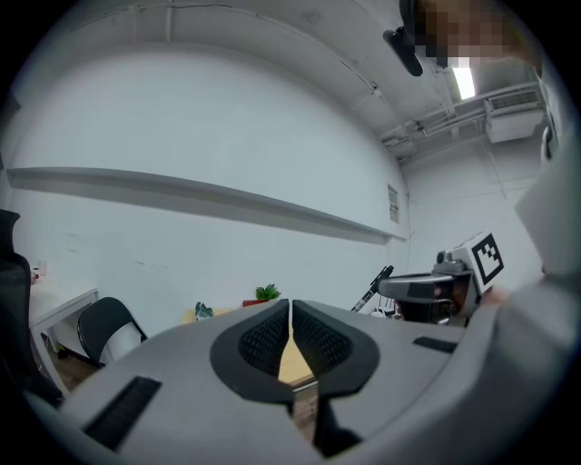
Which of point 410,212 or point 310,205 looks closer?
point 310,205

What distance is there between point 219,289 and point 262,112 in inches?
53.69

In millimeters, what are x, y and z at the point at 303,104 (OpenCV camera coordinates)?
(128, -1319, 1113)

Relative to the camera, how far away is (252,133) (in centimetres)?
82.7

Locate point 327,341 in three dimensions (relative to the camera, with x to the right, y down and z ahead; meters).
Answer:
(0.020, 0.061, 0.063)

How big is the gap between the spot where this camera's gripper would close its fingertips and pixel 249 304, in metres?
0.885

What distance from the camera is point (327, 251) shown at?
1292mm

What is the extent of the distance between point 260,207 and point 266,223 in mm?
128

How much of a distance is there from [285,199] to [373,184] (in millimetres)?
1399

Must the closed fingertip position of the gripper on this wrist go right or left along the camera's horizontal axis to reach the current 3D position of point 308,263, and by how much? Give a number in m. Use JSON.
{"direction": "right", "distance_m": 0.139}

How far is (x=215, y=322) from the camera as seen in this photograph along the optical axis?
0.062 m

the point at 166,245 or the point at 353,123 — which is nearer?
the point at 166,245

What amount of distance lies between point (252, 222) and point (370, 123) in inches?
100.72

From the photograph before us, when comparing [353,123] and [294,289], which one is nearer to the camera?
[294,289]

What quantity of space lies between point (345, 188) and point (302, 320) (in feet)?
4.586

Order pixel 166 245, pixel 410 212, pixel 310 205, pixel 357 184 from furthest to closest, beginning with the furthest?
pixel 410 212
pixel 357 184
pixel 310 205
pixel 166 245

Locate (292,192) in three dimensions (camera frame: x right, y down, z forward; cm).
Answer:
(1.0, -27.9, 95.4)

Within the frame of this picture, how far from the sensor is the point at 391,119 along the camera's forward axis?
61.60 inches

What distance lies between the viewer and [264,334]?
0.226 ft

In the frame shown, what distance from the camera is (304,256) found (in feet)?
3.796

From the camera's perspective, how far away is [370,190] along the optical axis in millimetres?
1562

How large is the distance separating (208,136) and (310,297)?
1.462m

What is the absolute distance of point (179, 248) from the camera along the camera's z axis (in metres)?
0.706

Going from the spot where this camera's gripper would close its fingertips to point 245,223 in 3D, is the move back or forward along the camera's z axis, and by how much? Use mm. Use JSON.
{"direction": "forward", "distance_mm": 820}

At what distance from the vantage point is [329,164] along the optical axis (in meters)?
1.193

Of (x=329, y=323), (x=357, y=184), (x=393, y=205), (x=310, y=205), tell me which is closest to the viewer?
(x=329, y=323)

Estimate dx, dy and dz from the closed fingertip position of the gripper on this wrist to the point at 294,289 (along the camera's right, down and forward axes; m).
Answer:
(0.019, 0.423, 0.977)
